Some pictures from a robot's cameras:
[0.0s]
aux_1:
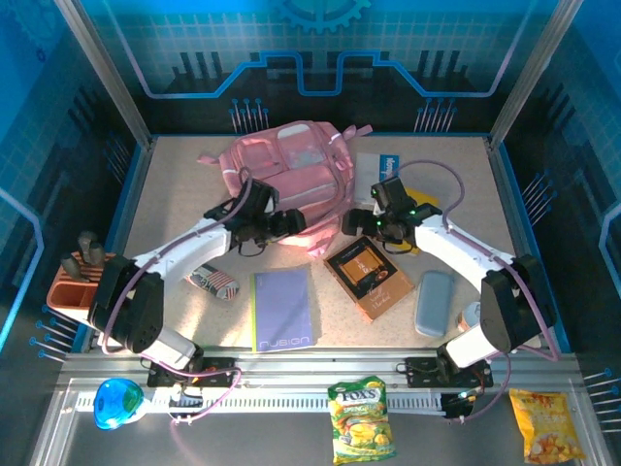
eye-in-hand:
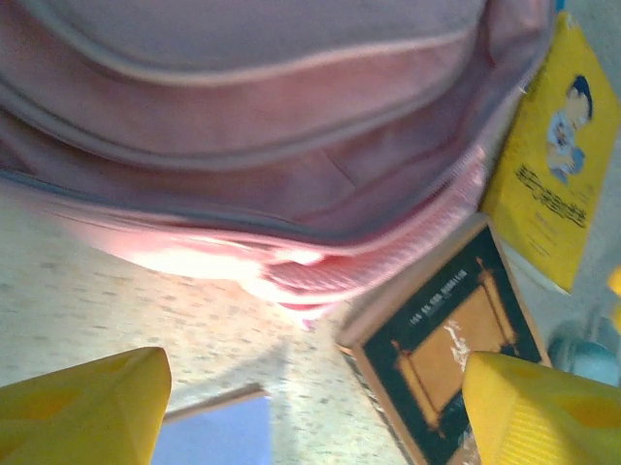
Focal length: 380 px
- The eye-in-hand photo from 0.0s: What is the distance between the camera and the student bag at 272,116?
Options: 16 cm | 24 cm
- 16 cm
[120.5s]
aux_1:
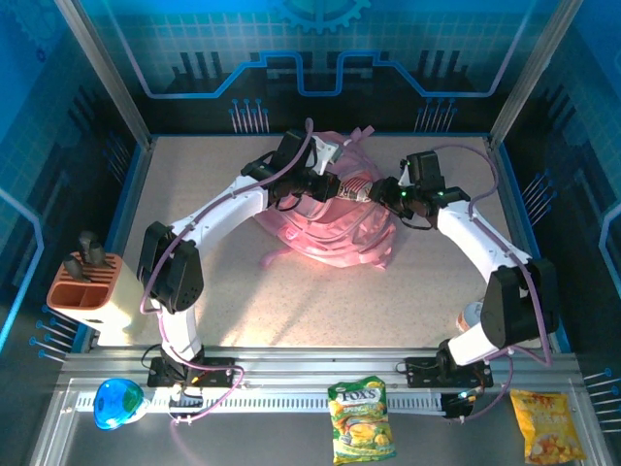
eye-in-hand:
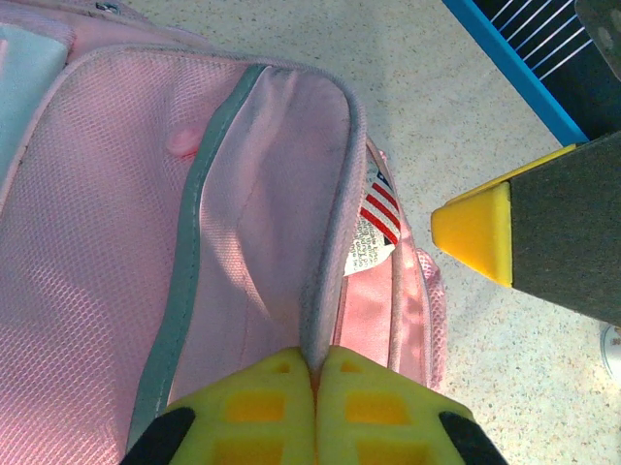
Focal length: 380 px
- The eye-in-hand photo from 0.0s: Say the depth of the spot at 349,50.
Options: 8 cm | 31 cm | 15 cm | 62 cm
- 15 cm
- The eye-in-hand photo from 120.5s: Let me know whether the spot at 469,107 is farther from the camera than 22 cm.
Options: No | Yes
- Yes
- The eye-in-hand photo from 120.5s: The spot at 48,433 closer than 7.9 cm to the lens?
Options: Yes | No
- No
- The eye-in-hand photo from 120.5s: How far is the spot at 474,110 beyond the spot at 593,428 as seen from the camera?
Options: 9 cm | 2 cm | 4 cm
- 9 cm
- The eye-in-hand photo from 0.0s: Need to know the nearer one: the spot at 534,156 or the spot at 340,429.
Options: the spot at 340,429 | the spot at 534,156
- the spot at 340,429
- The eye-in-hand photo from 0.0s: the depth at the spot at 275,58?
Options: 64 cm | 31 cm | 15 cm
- 15 cm
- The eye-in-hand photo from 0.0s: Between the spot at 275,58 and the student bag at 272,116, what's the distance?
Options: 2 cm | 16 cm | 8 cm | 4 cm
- 2 cm
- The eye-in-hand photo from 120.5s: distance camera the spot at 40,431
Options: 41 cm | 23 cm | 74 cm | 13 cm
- 13 cm
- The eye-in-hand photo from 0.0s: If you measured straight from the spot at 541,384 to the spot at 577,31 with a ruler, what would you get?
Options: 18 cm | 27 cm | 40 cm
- 40 cm
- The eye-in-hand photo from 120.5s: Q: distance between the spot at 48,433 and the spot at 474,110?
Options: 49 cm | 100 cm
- 49 cm
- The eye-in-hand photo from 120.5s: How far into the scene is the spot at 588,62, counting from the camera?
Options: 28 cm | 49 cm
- 49 cm
